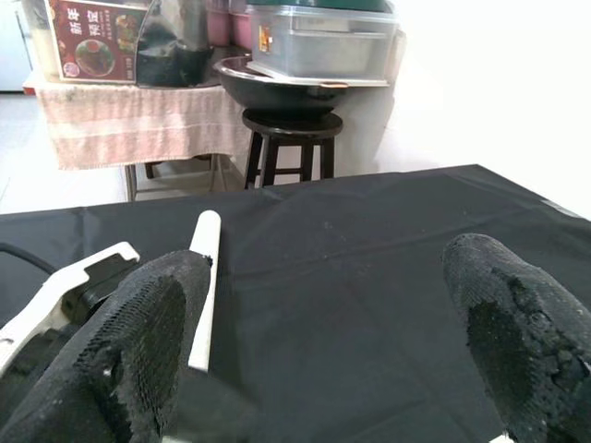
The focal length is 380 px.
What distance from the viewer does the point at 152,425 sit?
0.226 ft

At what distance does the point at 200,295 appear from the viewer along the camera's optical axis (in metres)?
0.091

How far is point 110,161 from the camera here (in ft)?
3.323

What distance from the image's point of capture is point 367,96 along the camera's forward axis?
0.903 meters

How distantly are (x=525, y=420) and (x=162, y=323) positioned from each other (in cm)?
6.9

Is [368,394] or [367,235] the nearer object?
[368,394]

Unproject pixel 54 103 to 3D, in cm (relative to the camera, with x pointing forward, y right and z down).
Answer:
(89.7, -57.4, -27.6)

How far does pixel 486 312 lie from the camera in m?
0.078

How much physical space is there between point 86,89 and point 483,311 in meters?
1.046

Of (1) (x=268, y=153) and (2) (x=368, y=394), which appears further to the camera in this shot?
(1) (x=268, y=153)

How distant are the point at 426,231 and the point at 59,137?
0.906 meters

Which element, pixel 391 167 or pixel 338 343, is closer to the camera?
pixel 338 343

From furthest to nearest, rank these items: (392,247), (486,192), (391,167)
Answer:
(391,167)
(486,192)
(392,247)

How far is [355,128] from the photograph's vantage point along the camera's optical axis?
95.3 cm

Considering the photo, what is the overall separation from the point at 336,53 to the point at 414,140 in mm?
253

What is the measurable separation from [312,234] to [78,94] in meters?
0.772

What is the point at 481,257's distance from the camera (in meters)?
0.085

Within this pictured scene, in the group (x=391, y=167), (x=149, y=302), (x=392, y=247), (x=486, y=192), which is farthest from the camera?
(x=391, y=167)

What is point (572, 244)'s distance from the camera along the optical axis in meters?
0.509

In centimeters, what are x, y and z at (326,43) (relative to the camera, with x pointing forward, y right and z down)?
(78.7, 7.0, -36.9)

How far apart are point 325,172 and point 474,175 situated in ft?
1.450

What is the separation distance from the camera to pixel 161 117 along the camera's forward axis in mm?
1007

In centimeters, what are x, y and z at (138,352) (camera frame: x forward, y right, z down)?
(6.4, -2.7, 2.3)
